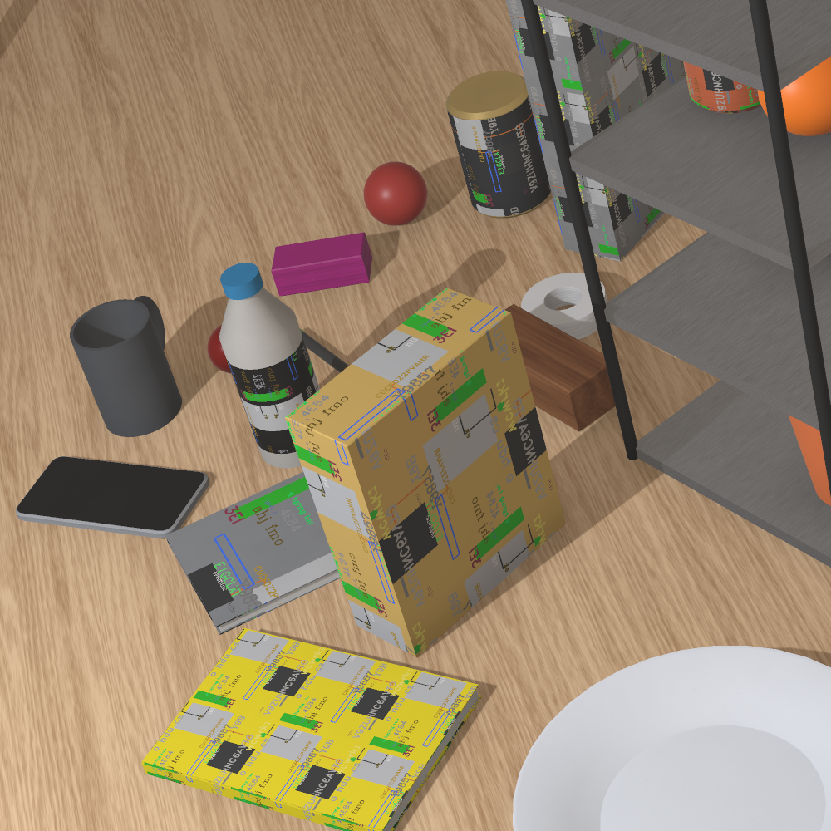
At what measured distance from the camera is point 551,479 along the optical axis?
1674 mm

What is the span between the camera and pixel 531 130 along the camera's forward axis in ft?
6.543

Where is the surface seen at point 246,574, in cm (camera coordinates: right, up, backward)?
(-12.6, -11.9, -173.0)

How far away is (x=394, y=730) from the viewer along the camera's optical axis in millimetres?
1565

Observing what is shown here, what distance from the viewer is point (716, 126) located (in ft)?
5.136

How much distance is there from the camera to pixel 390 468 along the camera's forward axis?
60.92 inches

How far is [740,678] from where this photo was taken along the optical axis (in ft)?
4.990

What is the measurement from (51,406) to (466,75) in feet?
1.814

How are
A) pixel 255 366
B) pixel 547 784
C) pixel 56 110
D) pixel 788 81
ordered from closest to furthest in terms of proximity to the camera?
pixel 788 81 → pixel 547 784 → pixel 255 366 → pixel 56 110

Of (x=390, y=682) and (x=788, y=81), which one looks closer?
(x=788, y=81)

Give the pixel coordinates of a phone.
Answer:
[113,497]

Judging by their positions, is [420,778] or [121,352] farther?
[121,352]

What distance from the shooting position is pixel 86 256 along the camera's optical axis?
215.0cm

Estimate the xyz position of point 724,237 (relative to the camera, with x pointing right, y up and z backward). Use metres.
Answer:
(0.197, 0.114, -1.479)

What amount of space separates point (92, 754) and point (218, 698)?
0.321 feet

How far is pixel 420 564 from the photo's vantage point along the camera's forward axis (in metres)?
1.601

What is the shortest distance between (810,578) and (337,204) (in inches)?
27.24

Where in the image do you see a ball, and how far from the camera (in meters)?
(395, 194), 2.027 meters

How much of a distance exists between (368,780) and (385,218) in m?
0.656
